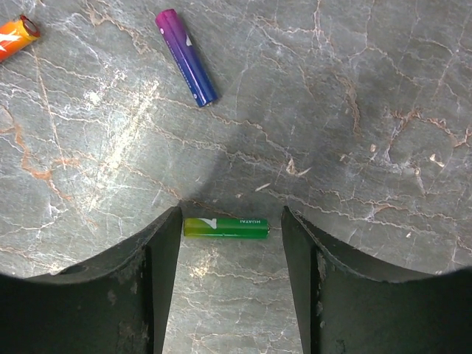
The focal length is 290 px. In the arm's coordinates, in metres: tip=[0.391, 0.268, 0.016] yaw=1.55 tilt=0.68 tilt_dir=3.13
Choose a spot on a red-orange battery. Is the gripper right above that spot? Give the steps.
Red-orange battery: pixel (18, 33)
Where the gripper would land: (230, 210)
Gap right in the picture ≈ -0.092 m
Gap up in the picture ≈ 0.085 m
Picture right, in the arm's axes = (cos(yaw), sin(yaw)) = (cos(1.55), sin(1.55)) = (0.021, 1.000)
Picture up, in the arm's axes = (-sin(yaw), cos(yaw)) = (-1.000, 0.021)
Move = gap right × picture right + gap up × picture up = -0.092 × (0.021, 1.000) + 0.085 × (-1.000, 0.021) = (-0.087, -0.090) m
New position = tip + move = (0.391, 0.268) + (-0.087, -0.090) = (0.304, 0.178) m
Distance to move = √((-0.087)² + (-0.090)²) = 0.125 m
Lined up (within 0.02 m)? 0.125 ≥ 0.02, so no
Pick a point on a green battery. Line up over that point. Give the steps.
Green battery: pixel (195, 228)
Where the gripper would land: (230, 210)
Gap right in the picture ≈ -0.017 m
Gap up in the picture ≈ -0.006 m
Picture right, in the arm's axes = (cos(yaw), sin(yaw)) = (cos(1.55), sin(1.55)) = (0.021, 1.000)
Picture up, in the arm's axes = (-sin(yaw), cos(yaw)) = (-1.000, 0.021)
Move = gap right × picture right + gap up × picture up = -0.017 × (0.021, 1.000) + (-0.006) × (-1.000, 0.021) = (0.006, -0.017) m
New position = tip + move = (0.391, 0.268) + (0.006, -0.017) = (0.397, 0.251) m
Distance to move = √(0.006² + (-0.017)²) = 0.018 m
Lined up before moving (within 0.02 m)? 0.018 < 0.02, so yes
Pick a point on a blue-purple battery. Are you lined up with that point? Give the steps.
Blue-purple battery: pixel (171, 26)
Where the gripper would land: (230, 210)
Gap right in the picture ≈ -0.025 m
Gap up in the picture ≈ 0.088 m
Picture right, in the arm's axes = (cos(yaw), sin(yaw)) = (cos(1.55), sin(1.55)) = (0.021, 1.000)
Picture up, in the arm's axes = (-sin(yaw), cos(yaw)) = (-1.000, 0.021)
Move = gap right × picture right + gap up × picture up = -0.025 × (0.021, 1.000) + 0.088 × (-1.000, 0.021) = (-0.089, -0.023) m
New position = tip + move = (0.391, 0.268) + (-0.089, -0.023) = (0.302, 0.245) m
Distance to move = √((-0.089)² + (-0.023)²) = 0.092 m
Lined up (within 0.02 m)? 0.092 ≥ 0.02, so no
